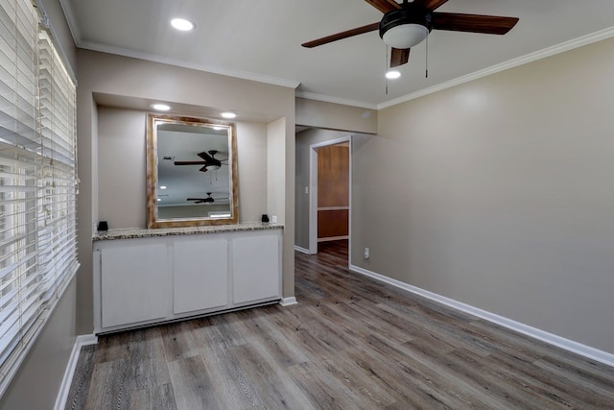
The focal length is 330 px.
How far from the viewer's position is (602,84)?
8.06 feet

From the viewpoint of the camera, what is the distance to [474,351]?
8.55ft

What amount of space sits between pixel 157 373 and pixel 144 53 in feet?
8.29

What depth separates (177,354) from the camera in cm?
254

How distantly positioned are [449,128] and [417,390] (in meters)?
2.64

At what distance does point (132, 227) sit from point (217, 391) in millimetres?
1861

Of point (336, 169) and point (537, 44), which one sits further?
point (336, 169)

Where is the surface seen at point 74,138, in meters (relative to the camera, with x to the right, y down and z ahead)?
(-1.71, -0.49, 2.40)

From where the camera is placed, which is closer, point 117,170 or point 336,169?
point 117,170

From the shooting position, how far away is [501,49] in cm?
272

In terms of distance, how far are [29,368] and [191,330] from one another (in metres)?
1.72

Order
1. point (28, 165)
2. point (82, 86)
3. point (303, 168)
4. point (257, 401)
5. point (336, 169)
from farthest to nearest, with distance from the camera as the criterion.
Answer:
1. point (336, 169)
2. point (303, 168)
3. point (82, 86)
4. point (257, 401)
5. point (28, 165)

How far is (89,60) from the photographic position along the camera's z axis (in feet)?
8.59

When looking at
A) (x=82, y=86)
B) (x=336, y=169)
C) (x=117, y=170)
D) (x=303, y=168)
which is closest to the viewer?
(x=82, y=86)

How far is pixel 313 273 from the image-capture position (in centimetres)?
494

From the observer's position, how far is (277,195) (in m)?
3.69

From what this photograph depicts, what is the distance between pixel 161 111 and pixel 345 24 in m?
1.99

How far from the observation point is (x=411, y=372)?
2.33m

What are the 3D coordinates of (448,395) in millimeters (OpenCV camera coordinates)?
(899, 1206, 2074)

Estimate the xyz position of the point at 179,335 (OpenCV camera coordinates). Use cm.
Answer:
(-112, 114, 287)

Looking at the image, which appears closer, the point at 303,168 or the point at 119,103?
the point at 119,103

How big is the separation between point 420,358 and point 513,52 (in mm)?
2645

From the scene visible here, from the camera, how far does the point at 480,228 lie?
3.30m
